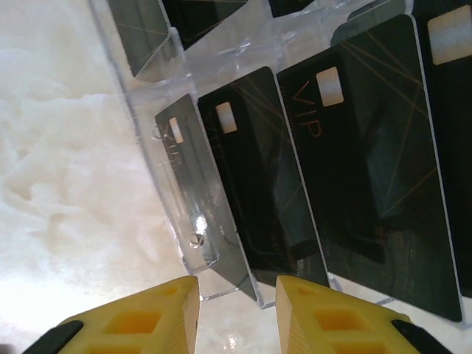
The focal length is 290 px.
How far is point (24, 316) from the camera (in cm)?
15.0
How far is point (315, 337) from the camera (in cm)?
5.8
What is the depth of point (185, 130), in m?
0.118
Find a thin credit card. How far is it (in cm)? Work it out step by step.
Location: (356, 101)
Edges: (345, 41), (386, 293)
Size in pixels = √((386 - 345)² + (293 - 41)²) = 255 px
Physical size ≈ 7.9 cm
Depth = focal length · physical size / size in pixels = 290 · 7.9 / 255 = 9.0 cm
